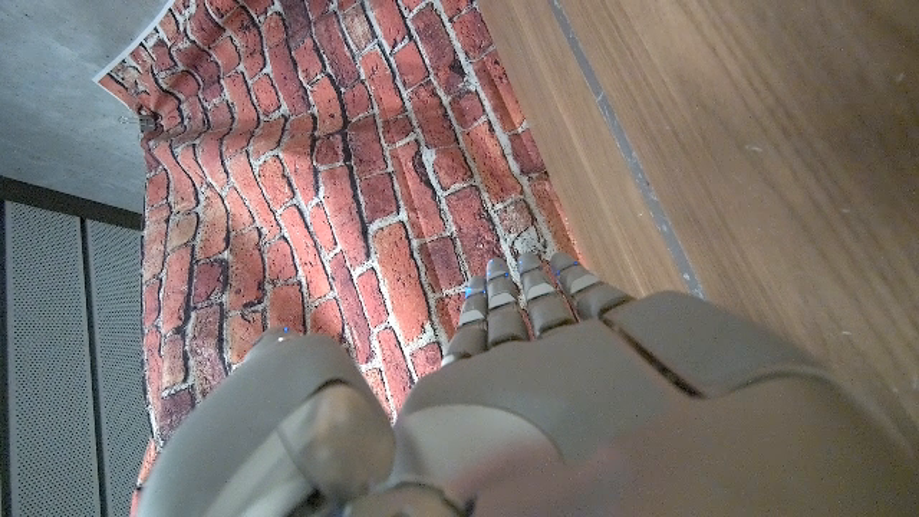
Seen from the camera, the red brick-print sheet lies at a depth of 58.7 cm.
